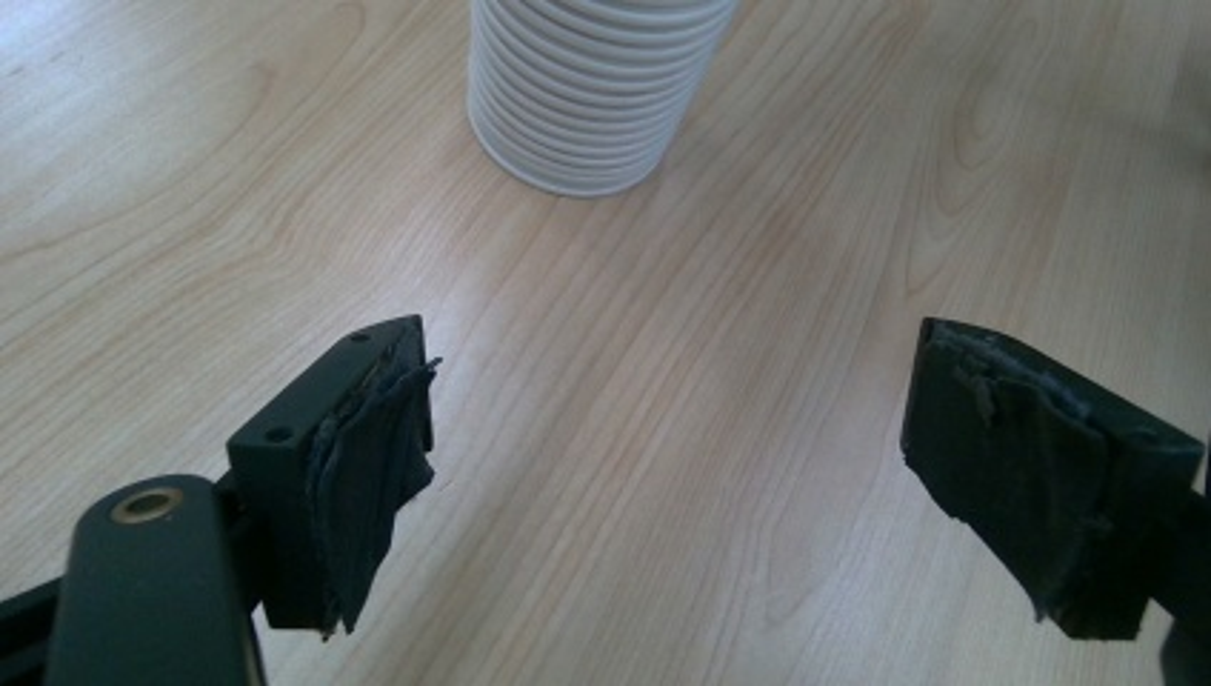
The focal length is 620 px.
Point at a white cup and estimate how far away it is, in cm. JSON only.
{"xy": [586, 67], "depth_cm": 15.8}
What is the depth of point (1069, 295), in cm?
24.3
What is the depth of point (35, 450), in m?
0.146
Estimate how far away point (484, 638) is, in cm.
15.2
